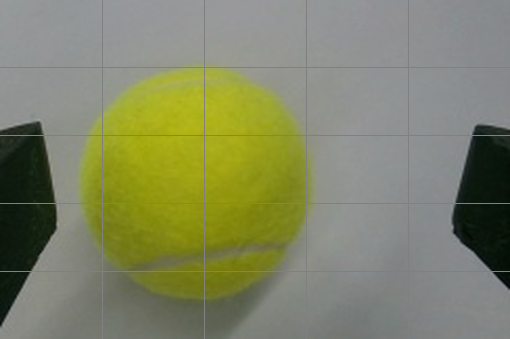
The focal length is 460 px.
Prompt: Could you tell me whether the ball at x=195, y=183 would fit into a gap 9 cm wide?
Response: yes

